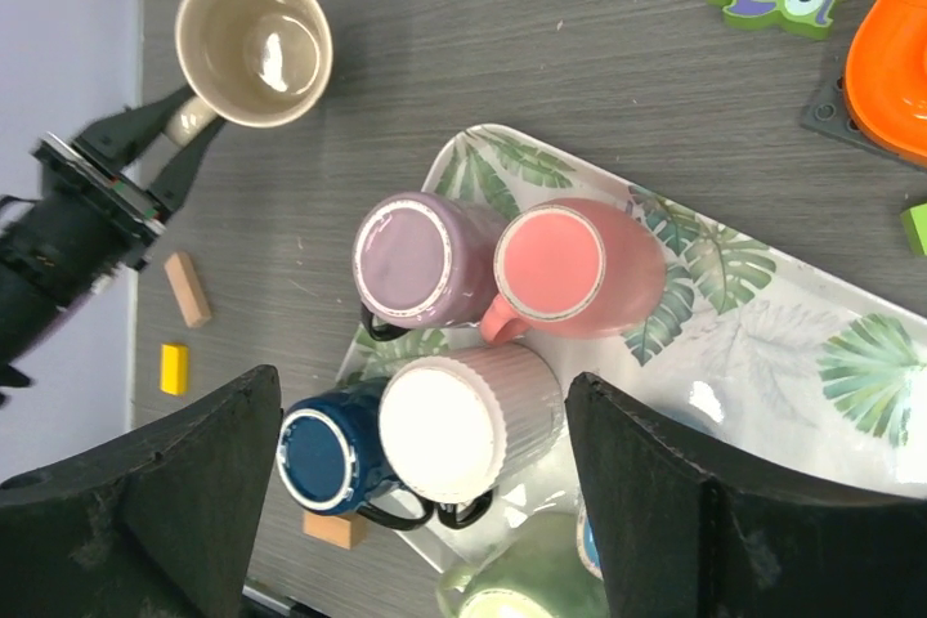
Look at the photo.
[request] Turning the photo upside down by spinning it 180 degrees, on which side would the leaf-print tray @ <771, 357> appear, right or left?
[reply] left
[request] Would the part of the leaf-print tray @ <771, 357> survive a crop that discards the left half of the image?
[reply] yes
